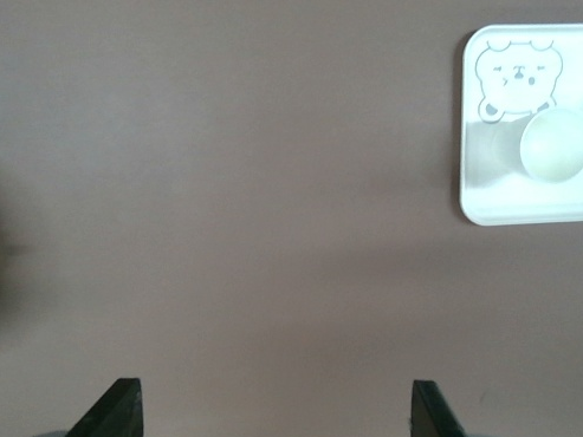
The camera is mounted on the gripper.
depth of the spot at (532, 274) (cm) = 55.4
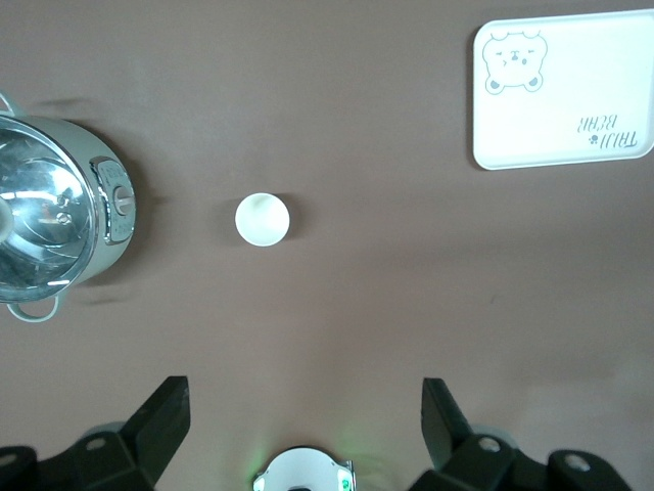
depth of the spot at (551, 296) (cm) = 71.2
